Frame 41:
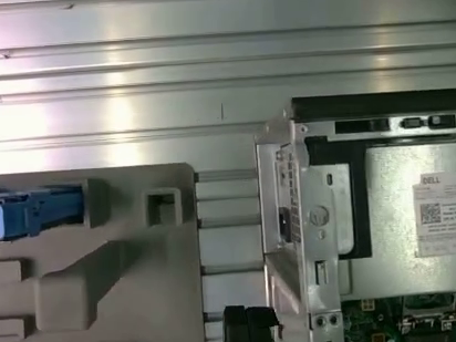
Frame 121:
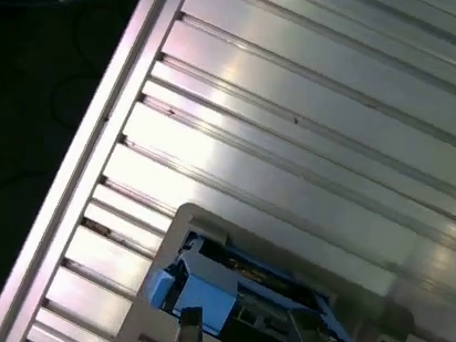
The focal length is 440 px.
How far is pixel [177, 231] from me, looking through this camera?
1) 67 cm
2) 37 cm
2) 37 cm
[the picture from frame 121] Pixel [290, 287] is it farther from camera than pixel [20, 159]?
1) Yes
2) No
2) No
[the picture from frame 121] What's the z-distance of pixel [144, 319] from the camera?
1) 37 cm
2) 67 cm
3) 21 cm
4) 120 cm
1) 37 cm
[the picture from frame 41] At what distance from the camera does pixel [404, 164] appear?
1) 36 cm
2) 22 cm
2) 22 cm
